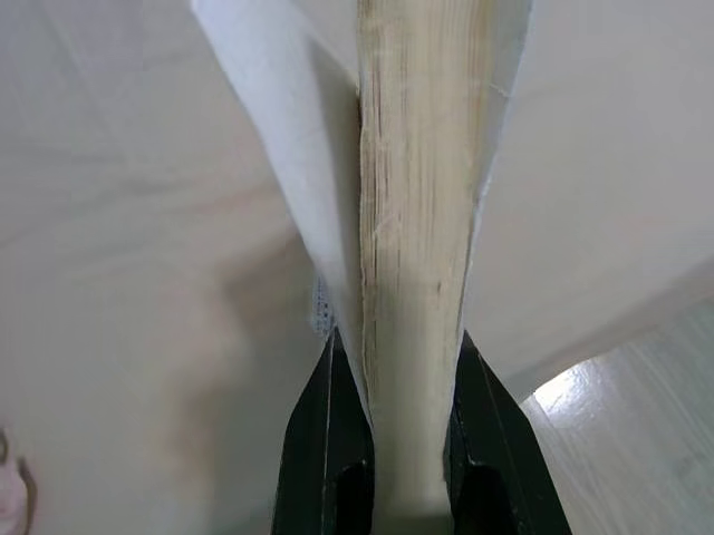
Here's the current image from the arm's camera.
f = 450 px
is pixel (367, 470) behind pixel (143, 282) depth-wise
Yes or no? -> no
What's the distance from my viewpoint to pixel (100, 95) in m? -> It's roughly 0.404 m from the lens.
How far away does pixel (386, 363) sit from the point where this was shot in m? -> 0.067 m from the camera.
